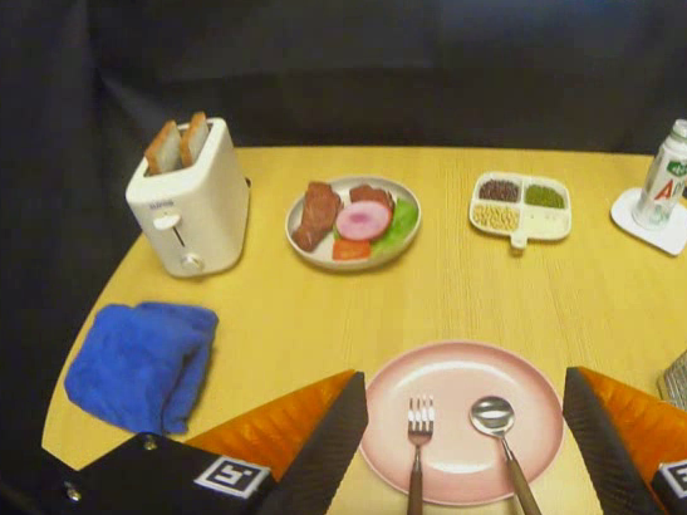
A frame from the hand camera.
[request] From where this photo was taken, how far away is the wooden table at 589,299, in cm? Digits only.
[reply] 44.5
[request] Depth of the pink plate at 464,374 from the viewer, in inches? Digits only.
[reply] 15.5
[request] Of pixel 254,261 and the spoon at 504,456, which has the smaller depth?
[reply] spoon at 504,456
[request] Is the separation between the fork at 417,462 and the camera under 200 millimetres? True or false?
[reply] false
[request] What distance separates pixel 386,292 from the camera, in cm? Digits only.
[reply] 51.3
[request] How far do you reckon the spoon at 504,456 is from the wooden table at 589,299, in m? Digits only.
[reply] 0.260
